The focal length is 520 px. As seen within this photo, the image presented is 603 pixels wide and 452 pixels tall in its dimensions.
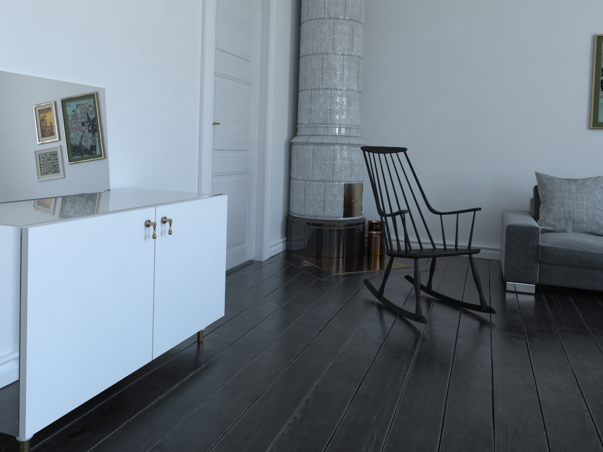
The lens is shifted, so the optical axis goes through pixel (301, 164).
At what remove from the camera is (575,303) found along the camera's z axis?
11.3 feet

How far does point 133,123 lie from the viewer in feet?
9.05

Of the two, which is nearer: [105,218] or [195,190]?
[105,218]

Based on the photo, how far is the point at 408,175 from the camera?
16.5ft

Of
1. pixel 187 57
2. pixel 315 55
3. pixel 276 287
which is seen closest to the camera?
pixel 187 57

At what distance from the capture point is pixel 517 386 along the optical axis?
2.19m

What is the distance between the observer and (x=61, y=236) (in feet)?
5.20

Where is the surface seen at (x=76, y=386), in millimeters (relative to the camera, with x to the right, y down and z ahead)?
(-724, 719, 1672)

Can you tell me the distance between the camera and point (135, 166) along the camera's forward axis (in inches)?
110

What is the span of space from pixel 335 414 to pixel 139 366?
2.51 ft

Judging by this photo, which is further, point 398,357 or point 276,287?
point 276,287

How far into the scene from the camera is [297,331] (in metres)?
2.76

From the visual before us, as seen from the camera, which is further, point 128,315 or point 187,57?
point 187,57

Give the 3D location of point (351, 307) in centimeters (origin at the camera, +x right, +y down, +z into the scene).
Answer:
(31, 89, 321)

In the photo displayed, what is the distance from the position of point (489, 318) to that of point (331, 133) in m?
2.15

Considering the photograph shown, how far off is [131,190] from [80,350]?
17.1 feet

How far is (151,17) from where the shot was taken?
113 inches

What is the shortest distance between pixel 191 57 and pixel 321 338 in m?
1.86

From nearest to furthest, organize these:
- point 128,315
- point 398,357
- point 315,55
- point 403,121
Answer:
point 128,315 < point 398,357 < point 315,55 < point 403,121

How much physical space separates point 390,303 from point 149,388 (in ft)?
5.30

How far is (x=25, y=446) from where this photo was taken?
5.20 ft

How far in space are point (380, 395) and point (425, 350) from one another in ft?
1.86

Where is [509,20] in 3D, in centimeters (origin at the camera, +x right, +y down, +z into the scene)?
(188, -130, 470)
